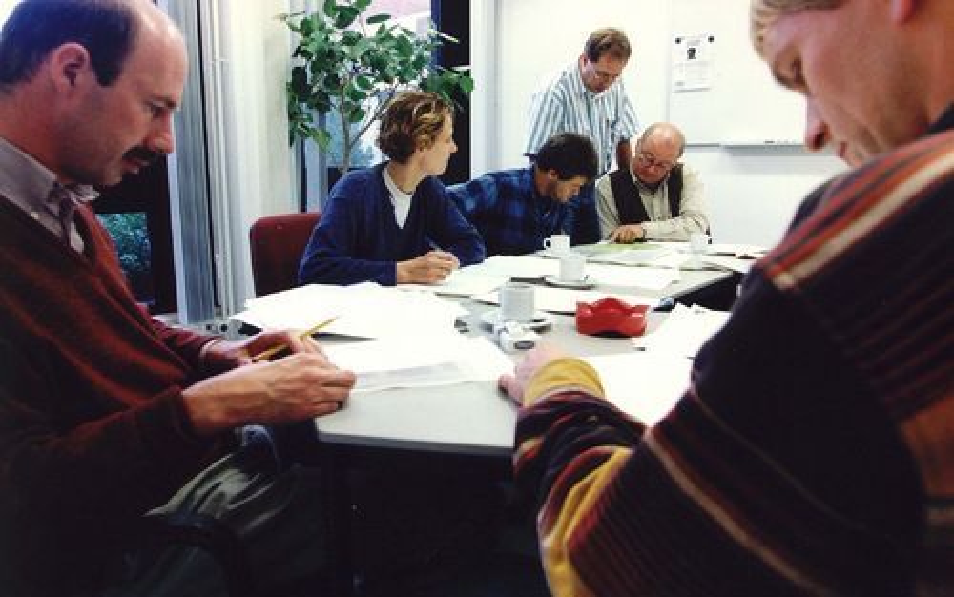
Question: real length of the saucer at (529, 325) (m)?
Answer: 0.14 metres

Question: what is distance of the saucer at (529, 325) to the camera
Answer in m.
Answer: 1.99 metres

